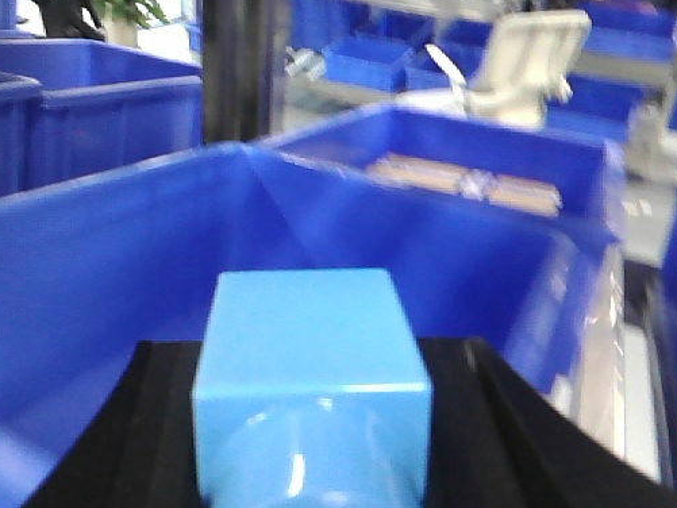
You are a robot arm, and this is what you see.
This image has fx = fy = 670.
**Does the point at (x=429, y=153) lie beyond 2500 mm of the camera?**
no

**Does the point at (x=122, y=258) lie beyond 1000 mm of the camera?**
no

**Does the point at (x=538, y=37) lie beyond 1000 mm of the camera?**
yes

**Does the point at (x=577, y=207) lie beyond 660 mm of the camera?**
yes

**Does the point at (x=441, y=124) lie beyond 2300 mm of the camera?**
no

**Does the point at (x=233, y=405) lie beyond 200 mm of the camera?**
no

